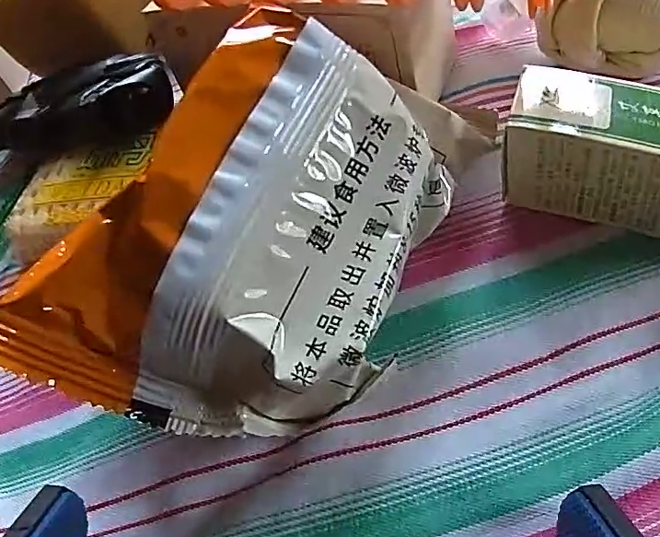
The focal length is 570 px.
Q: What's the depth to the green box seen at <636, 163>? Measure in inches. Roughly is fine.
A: roughly 5 inches
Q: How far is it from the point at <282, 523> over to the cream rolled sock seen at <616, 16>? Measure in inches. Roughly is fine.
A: roughly 7 inches
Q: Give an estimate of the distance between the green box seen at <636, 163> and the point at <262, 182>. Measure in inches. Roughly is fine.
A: roughly 4 inches
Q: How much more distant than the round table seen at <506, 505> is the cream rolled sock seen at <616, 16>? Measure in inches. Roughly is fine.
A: roughly 2 inches
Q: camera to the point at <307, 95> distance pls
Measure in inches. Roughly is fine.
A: roughly 4 inches
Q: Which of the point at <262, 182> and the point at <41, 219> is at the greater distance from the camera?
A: the point at <41, 219>
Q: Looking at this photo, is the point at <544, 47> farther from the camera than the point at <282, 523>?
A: yep
